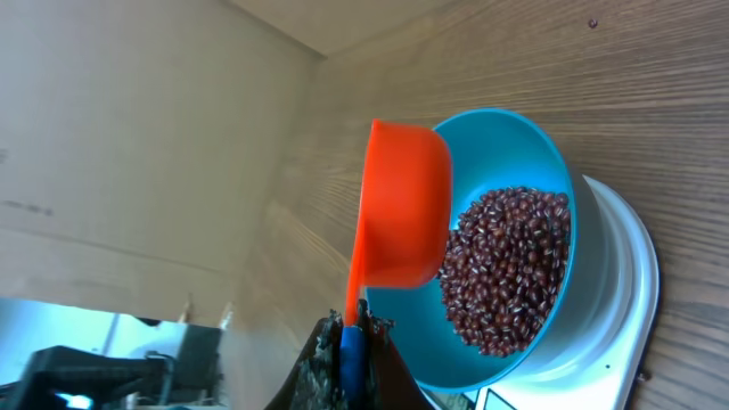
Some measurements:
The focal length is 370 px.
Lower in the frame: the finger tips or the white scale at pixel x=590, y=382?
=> the white scale at pixel x=590, y=382
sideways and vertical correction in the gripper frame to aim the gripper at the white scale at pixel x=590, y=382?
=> right: 0.128 metres, down: 0.105 metres
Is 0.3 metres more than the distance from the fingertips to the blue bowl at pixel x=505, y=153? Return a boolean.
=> true
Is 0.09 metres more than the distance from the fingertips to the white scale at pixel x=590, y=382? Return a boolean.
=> false
